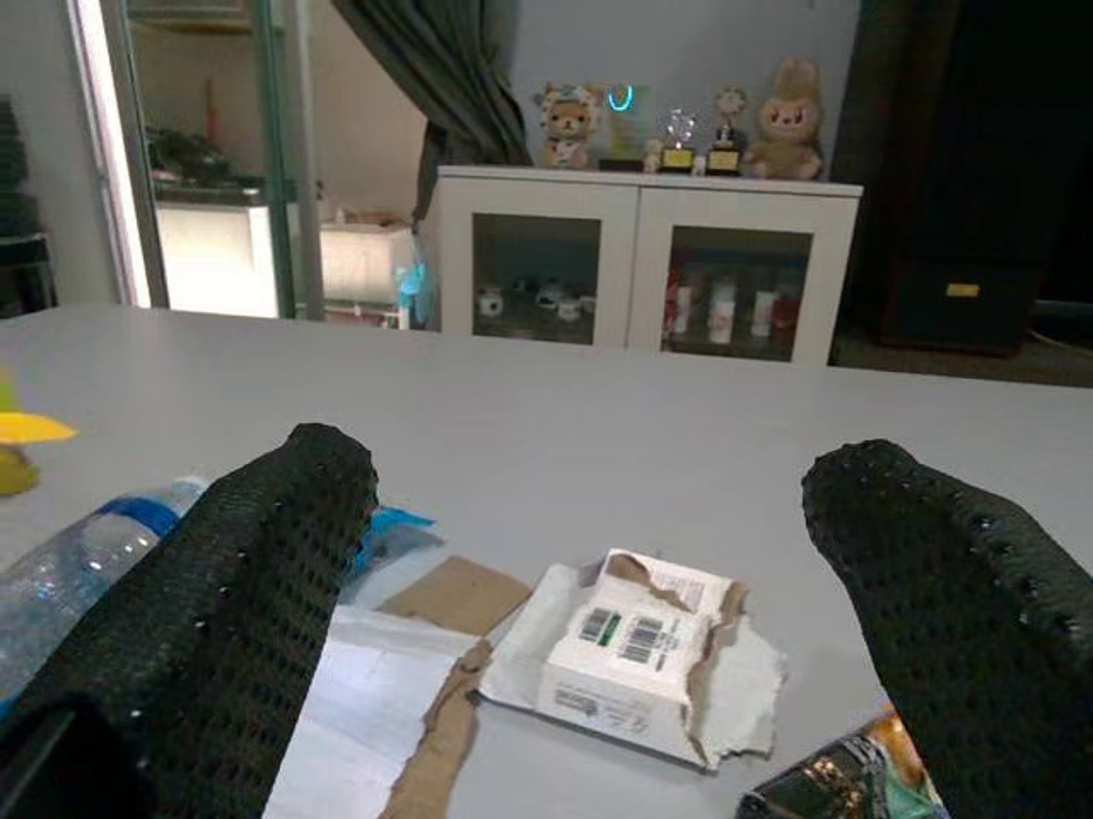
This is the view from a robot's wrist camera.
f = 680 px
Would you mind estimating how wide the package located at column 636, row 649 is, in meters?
~0.12 meters
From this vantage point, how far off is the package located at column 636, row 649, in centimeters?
~28 centimeters
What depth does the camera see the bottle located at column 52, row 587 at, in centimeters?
~27 centimeters
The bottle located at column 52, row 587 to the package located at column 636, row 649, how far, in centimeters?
~23 centimeters
